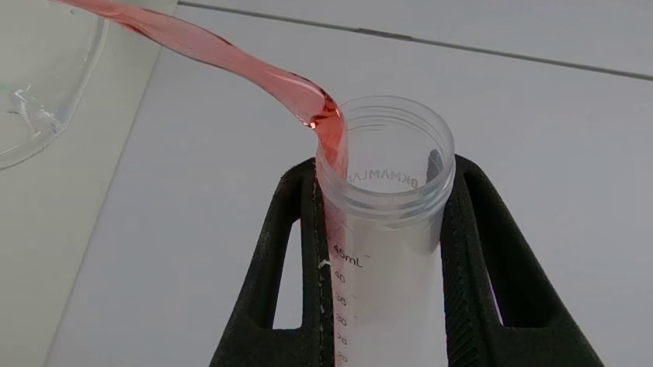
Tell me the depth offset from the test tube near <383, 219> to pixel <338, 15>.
approx. 10.7 inches

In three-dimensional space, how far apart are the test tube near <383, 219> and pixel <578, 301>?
approx. 9.8 inches

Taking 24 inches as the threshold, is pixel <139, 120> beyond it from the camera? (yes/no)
no

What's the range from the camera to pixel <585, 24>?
approx. 16.2 inches

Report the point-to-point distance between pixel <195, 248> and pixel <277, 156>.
approx. 3.4 inches

